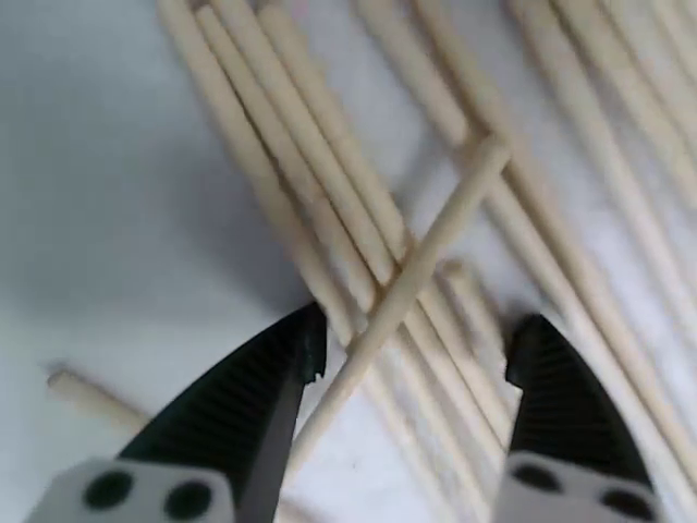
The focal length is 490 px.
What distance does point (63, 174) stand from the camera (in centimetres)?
10.5

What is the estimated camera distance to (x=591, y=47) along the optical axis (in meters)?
0.09

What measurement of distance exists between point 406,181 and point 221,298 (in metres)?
0.05

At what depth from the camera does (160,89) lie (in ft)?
0.32

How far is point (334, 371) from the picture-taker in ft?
0.43

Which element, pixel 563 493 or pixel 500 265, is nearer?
pixel 563 493

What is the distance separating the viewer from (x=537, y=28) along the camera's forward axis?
0.09m

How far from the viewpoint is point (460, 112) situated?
102 millimetres

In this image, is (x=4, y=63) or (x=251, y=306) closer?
(x=4, y=63)

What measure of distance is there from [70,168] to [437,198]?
3.11 inches

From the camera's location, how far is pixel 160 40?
0.308 feet

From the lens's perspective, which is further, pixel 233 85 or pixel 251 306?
pixel 251 306

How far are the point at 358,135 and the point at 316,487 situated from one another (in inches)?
4.12

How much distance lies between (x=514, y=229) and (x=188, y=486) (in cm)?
8.1

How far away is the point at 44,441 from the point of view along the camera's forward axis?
0.14 metres

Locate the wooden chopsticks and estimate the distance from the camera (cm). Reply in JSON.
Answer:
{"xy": [328, 185], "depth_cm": 10.6}

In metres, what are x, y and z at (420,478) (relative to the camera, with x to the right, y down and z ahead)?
(0.019, 0.064, 0.145)

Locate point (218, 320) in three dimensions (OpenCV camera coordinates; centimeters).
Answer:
(-3.4, 1.5, 12.1)
